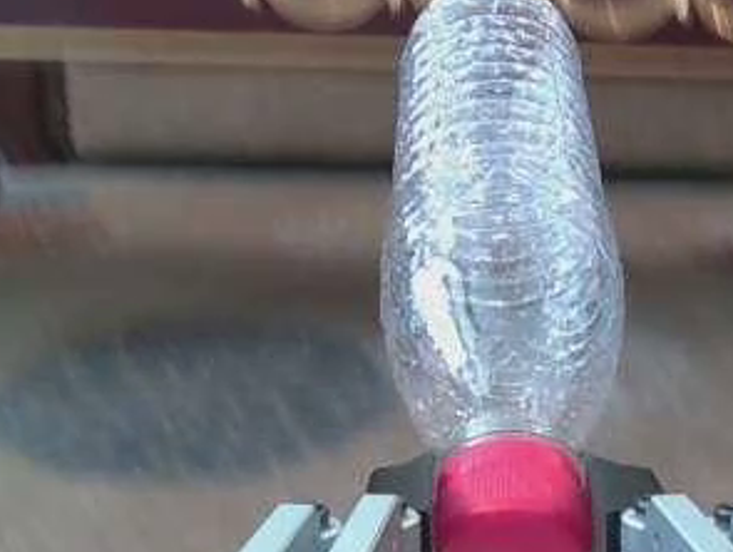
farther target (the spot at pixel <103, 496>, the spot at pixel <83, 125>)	The spot at pixel <83, 125>
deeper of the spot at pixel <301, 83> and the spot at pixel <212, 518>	The spot at pixel <301, 83>
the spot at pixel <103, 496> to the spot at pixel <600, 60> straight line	49 centimeters
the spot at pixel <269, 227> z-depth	154 centimeters
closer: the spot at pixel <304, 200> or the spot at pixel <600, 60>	The spot at pixel <600, 60>
